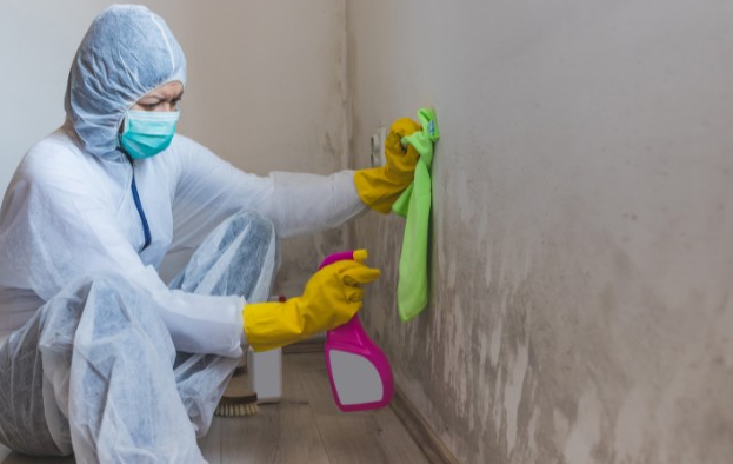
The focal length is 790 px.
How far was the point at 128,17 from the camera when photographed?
1.39 m

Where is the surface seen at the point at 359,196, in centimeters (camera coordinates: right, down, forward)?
(-1, -7, 163)

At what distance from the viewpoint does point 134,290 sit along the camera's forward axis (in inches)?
46.9

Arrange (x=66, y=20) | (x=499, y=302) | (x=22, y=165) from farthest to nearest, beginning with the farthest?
1. (x=66, y=20)
2. (x=22, y=165)
3. (x=499, y=302)

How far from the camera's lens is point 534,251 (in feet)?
3.23

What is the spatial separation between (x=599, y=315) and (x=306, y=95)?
1550 millimetres

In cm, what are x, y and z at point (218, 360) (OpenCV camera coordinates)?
(-27, 23, 143)

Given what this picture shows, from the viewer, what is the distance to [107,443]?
107cm

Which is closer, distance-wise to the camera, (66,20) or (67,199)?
(67,199)

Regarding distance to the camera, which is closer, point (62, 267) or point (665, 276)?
point (665, 276)

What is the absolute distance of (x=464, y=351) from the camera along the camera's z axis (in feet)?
4.24

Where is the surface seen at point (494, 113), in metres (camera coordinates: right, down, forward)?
(0.18, -0.17, 1.14)

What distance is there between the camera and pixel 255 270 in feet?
5.23

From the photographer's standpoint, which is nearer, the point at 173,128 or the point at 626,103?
the point at 626,103

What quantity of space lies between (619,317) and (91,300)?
74 centimetres

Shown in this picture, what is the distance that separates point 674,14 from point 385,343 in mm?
1337

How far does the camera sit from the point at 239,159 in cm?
221

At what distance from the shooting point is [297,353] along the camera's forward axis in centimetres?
227

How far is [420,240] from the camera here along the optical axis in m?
1.43

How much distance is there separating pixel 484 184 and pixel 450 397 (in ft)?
1.36

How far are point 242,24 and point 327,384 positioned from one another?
101 centimetres

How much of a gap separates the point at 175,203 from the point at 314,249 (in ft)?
1.98

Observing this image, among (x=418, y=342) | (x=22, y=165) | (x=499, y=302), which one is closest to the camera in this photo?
(x=499, y=302)
